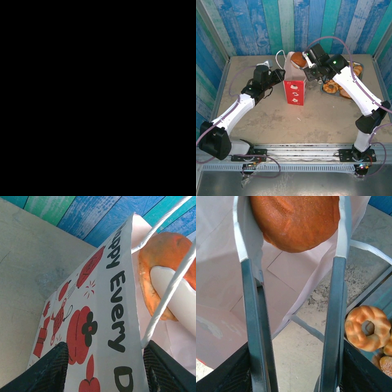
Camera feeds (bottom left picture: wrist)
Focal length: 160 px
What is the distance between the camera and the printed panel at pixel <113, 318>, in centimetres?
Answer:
Its depth is about 11.6 cm.
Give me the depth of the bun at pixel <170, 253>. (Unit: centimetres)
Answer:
Approximately 14.2 cm.
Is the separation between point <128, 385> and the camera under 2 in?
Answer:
no
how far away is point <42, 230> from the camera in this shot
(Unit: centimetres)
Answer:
Roughly 42.6 cm.
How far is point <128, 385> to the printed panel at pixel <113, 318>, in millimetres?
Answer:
It comes to 44 mm.
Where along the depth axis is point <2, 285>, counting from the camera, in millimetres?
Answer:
I'd say 311 mm.
